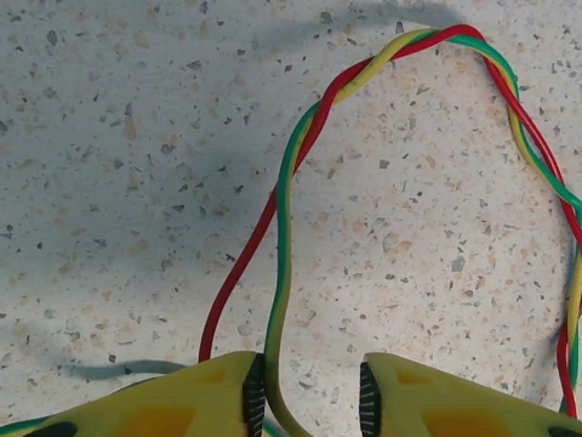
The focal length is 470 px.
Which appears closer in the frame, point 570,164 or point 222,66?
point 222,66

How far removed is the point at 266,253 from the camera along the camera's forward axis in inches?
5.26

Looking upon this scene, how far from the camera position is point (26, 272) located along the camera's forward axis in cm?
12.3

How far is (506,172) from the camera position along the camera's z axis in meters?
0.145

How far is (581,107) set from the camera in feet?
0.484

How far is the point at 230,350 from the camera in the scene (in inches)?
5.27

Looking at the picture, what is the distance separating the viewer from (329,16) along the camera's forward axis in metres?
0.132

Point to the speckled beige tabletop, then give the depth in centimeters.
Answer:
(74, 94), 12.2 centimeters

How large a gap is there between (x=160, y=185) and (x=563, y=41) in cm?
13.2

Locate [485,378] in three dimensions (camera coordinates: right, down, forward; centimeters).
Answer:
(6.1, 5.0, 14.8)

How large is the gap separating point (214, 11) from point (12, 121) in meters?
0.059

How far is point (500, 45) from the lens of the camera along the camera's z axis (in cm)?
14.1

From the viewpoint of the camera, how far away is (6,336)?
0.124 meters

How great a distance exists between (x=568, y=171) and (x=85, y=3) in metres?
0.151

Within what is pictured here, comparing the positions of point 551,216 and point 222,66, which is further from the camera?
point 551,216

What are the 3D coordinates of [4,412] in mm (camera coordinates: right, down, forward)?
(-74, 50, 125)

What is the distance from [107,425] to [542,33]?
6.15 inches
